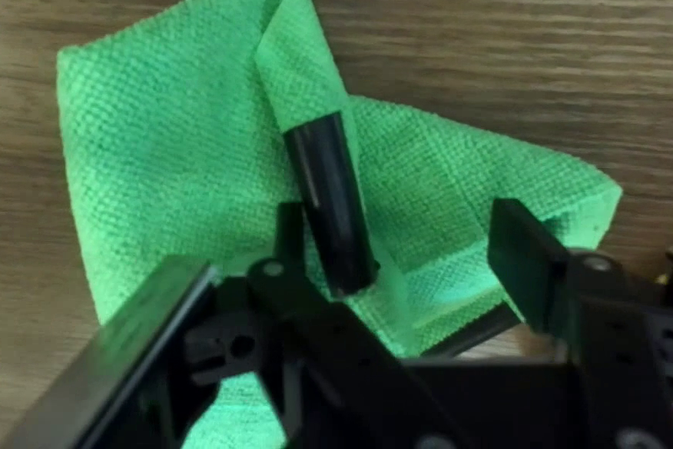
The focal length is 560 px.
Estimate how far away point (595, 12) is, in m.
0.165
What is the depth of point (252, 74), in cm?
15.7
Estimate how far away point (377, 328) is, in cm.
15.6
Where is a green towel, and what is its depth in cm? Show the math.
Location: (187, 90)
Opposite edges: (61, 124), (619, 188)
Size in pixels = sqrt((619 - 61)^2 + (188 - 124)^2) = 562 px
Real size ≈ 15.1 cm
Distance = focal length * real size / size in pixels = 560 * 15.1 / 562 = 15.0 cm
